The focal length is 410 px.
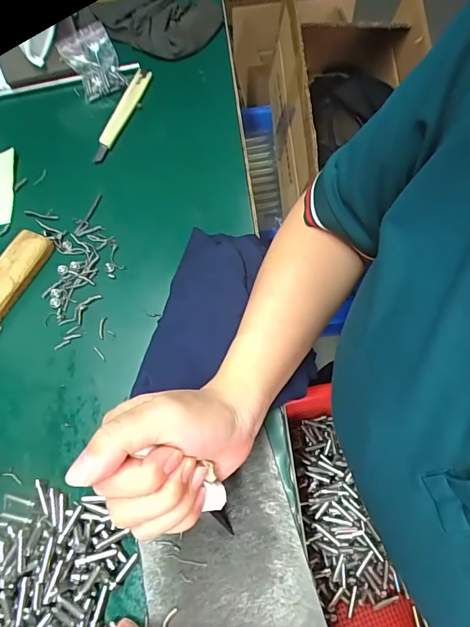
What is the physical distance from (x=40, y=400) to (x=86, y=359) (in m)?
0.049

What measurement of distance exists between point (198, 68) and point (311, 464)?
19.20 inches

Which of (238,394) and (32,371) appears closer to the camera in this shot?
(238,394)

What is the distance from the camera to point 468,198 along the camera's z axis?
7.16 inches

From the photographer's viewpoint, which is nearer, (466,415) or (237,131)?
(466,415)

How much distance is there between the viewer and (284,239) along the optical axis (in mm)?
332

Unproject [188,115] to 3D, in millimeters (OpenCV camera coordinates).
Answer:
(-57, -241, 493)

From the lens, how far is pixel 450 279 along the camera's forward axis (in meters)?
0.188

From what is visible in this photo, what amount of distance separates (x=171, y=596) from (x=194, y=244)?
272mm

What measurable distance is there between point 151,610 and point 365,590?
0.705ft

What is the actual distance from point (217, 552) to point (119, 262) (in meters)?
0.262

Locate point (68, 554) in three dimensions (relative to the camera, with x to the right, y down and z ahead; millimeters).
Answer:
(-116, 167, 282)

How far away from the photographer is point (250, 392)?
25.6 centimetres

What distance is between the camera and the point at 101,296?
378 mm

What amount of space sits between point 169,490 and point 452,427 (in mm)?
142

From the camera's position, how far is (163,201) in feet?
1.438

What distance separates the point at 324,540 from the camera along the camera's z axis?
375mm

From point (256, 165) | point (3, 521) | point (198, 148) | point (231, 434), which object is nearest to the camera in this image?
point (231, 434)

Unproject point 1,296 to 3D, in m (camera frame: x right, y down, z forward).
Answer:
(-0.212, -0.015, 0.366)

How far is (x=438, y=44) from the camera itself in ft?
0.730

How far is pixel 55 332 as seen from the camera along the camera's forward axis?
0.364 m

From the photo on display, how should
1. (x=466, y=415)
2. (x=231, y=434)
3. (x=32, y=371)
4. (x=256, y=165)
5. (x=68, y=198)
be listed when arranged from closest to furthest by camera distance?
1. (x=466, y=415)
2. (x=231, y=434)
3. (x=32, y=371)
4. (x=68, y=198)
5. (x=256, y=165)

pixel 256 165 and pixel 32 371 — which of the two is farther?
pixel 256 165
